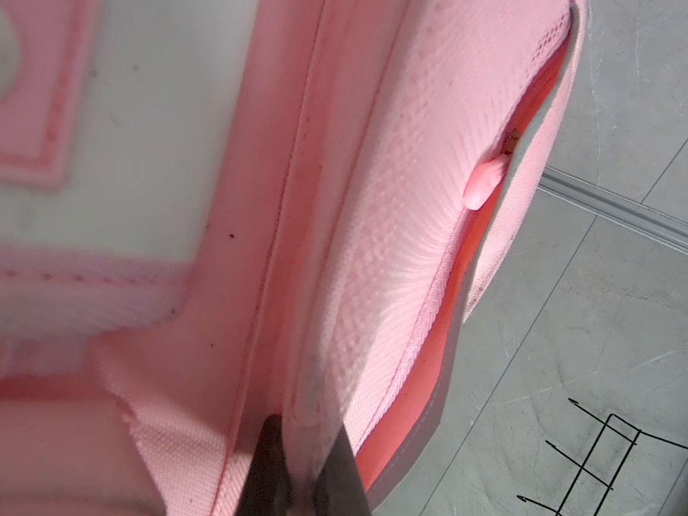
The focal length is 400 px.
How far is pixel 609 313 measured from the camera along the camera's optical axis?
0.77m

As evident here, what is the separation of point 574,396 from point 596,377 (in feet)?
0.16

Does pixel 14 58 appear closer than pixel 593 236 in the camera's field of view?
Yes

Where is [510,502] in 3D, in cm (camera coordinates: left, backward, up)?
(-26.5, -73.3, -36.8)

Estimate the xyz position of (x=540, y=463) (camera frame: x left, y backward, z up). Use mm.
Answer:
(-317, -737, -312)

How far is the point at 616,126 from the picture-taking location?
630 millimetres

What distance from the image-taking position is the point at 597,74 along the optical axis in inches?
22.28

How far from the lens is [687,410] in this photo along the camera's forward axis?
704 millimetres

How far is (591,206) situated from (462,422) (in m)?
0.45

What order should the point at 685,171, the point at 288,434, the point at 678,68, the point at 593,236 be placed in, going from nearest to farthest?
1. the point at 288,434
2. the point at 678,68
3. the point at 685,171
4. the point at 593,236

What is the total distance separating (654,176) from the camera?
680 millimetres

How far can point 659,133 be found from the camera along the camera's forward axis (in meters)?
0.60

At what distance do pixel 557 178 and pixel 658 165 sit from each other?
7.13 inches

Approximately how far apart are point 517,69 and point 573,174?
0.80 meters

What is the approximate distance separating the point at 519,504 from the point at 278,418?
77.9 centimetres

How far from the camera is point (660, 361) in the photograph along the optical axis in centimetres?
73.0

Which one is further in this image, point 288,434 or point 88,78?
point 288,434

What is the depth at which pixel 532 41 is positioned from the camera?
0.11 metres

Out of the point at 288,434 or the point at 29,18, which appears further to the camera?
the point at 288,434

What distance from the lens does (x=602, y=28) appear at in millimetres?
499

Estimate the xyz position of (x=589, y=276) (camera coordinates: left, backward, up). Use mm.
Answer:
(-443, -793, -26)

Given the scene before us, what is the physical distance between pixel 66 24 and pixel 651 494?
34.71 inches

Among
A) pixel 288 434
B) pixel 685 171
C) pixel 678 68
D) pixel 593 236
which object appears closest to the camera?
pixel 288 434
